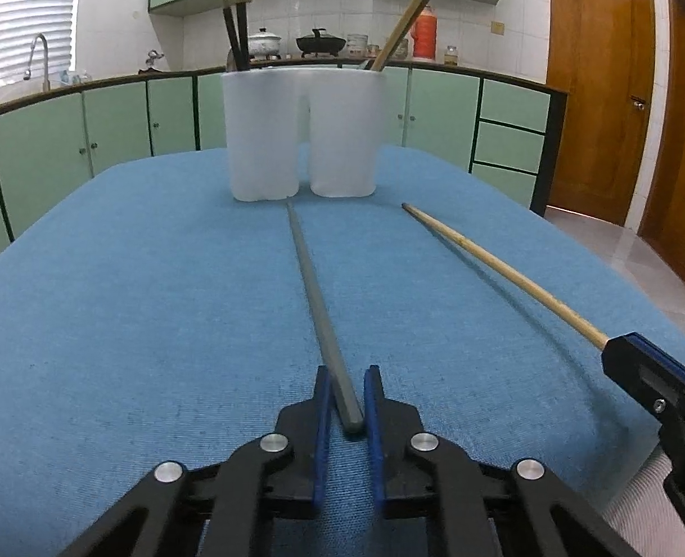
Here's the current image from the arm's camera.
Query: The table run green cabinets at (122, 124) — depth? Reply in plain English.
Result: It's 1312 millimetres away.
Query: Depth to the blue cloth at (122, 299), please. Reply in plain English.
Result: Roughly 168 millimetres from the viewpoint.
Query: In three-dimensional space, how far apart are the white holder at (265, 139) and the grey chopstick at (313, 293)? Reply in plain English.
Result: Straight line: 173 millimetres.
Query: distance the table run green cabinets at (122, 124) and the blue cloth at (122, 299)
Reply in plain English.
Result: Best guess: 1674 millimetres.
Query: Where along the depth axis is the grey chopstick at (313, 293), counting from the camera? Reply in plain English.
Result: It's roughly 178 millimetres from the lens.
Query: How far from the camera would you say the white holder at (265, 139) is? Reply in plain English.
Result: Its depth is about 280 millimetres.
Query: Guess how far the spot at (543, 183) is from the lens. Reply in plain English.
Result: Looks like 1561 millimetres.
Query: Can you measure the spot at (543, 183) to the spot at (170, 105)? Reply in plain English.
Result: My estimate is 2112 millimetres.
